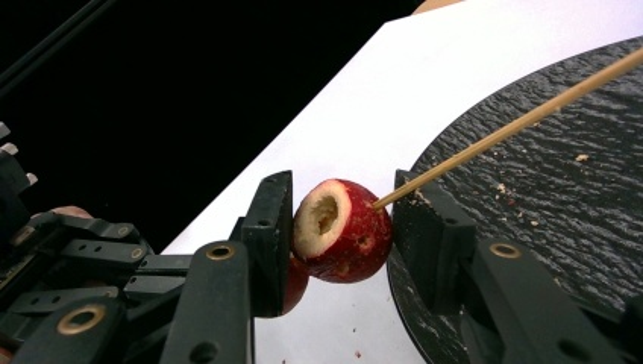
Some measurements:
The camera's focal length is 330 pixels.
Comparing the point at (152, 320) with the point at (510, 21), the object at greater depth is the point at (510, 21).
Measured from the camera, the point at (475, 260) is three inches away.
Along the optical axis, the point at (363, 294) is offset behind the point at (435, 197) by five inches.
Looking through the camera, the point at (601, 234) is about five inches away.
